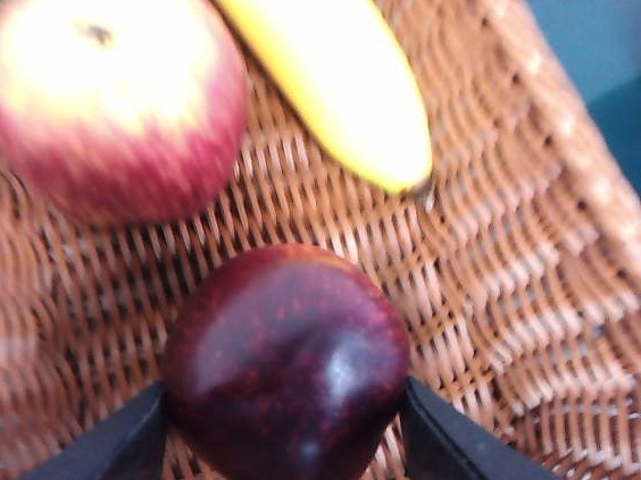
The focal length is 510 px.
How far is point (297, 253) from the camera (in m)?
0.117
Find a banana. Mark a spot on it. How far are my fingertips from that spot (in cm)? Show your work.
Where the fingertips would meet: pixel (290, 393), depth ≈ 12.3 cm
Banana: pixel (331, 53), depth ≈ 16.1 cm
Forward = object depth - fingertip depth = 16.1 - 12.3 = 3.8 cm
Right of the fingertips ≈ 1.3 cm
Down from the fingertips ≈ -9.7 cm
Total distance = √(forward² + right² + down²) = √(3.8² + 1.3² + (-9.7)²) = 10.5 cm
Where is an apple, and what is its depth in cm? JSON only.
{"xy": [114, 98], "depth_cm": 12.2}
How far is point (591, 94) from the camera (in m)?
0.215
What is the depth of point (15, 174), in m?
0.174
